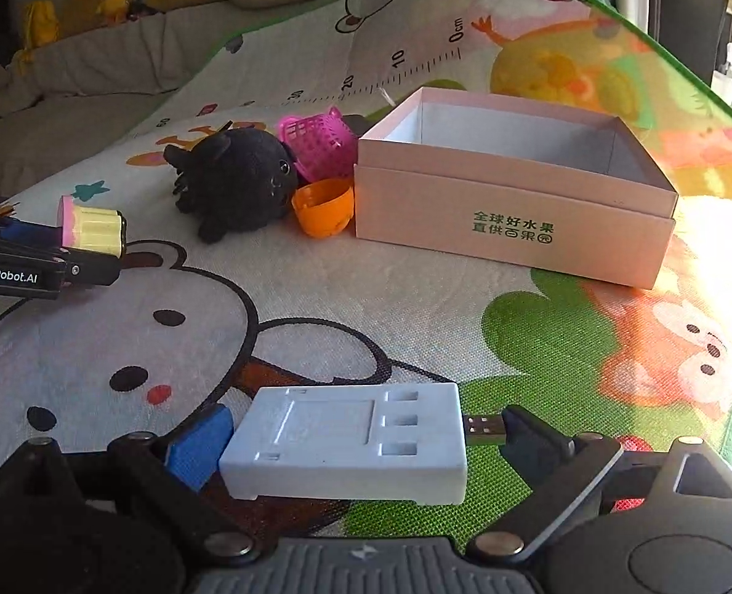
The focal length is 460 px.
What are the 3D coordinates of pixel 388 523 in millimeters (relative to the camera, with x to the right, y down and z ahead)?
(8, 79, 145)

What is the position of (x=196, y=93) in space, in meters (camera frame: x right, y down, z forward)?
(-0.353, -0.426, 0.847)

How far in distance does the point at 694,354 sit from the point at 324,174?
274mm

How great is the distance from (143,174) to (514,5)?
1.685 feet

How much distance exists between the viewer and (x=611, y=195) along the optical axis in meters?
0.234

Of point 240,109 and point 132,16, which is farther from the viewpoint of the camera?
point 132,16

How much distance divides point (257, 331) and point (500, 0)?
0.575 m

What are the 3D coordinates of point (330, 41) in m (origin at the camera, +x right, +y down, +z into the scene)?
(-0.064, -0.467, 0.744)

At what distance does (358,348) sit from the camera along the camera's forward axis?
0.720 feet

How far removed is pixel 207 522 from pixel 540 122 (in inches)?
17.16

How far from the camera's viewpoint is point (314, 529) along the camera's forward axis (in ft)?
0.468

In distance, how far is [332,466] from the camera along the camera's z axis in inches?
4.07

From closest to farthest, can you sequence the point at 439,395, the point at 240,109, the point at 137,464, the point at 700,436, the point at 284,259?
the point at 137,464 < the point at 439,395 < the point at 700,436 < the point at 284,259 < the point at 240,109

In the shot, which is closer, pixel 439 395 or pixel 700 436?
pixel 439 395

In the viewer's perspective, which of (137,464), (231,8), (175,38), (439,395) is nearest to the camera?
(137,464)

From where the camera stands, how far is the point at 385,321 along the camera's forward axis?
23.6 centimetres

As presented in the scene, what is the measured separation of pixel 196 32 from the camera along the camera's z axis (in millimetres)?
1239

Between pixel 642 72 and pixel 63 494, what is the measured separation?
59.1cm

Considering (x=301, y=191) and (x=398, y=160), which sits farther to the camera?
(x=301, y=191)

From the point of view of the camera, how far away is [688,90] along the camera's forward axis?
38.4 cm

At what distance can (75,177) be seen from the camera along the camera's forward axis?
1.347ft

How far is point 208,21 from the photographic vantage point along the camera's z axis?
1208 millimetres

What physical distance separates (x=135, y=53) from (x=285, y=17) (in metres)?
0.898
